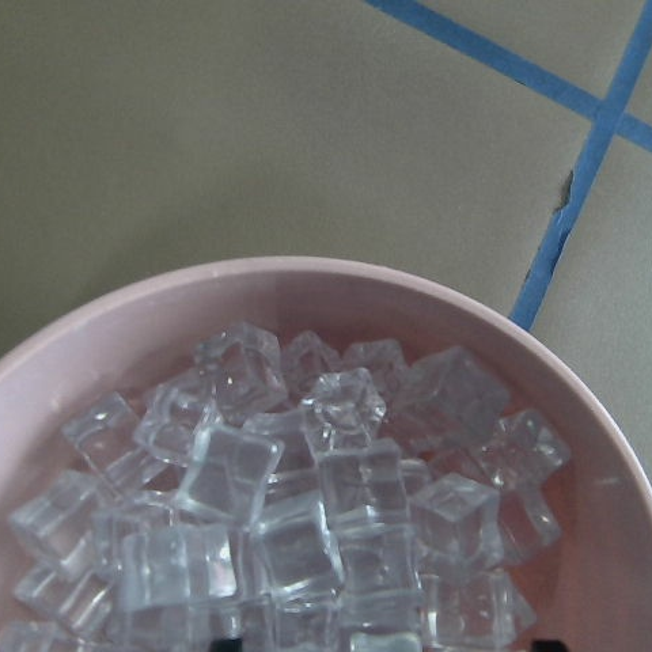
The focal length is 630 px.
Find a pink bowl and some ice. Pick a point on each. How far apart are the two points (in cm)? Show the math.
Pink bowl: pixel (603, 591), depth ≈ 18.5 cm
Ice: pixel (231, 465), depth ≈ 17.7 cm
Offset across the image ≈ 11.5 cm
Depth offset = 18.5 - 17.7 = 0.8 cm
Distance = sqrt(offset across the image^2 + depth offset^2) = sqrt(11.5^2 + 0.8^2) = 11.5 cm
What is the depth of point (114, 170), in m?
0.24
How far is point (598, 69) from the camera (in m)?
0.27
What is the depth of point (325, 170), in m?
0.25
